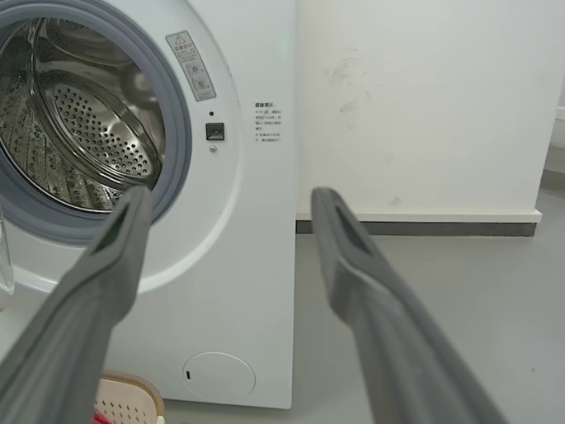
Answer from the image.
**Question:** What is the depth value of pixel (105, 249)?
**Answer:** approx. 8.7 cm

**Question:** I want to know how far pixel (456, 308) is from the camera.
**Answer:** approx. 95.0 cm

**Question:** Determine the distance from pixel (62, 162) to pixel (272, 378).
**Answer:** approx. 62.5 cm

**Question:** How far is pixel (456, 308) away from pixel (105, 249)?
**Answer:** approx. 97.5 cm

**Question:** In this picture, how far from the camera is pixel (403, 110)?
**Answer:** approx. 104.9 cm

